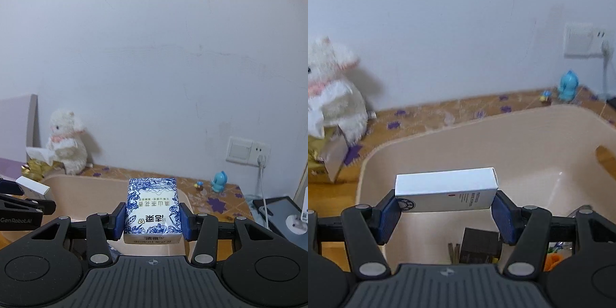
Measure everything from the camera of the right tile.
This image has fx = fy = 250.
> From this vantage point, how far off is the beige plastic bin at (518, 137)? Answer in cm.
Roughly 32.5 centimetres.
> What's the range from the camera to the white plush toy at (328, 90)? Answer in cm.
Depth: 42.8 centimetres.
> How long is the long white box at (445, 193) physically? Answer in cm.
Probably 5.6 centimetres.
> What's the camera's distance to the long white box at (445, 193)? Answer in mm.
Close to 133 millimetres.
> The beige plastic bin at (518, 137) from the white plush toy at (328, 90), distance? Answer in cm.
approx 34.2 centimetres
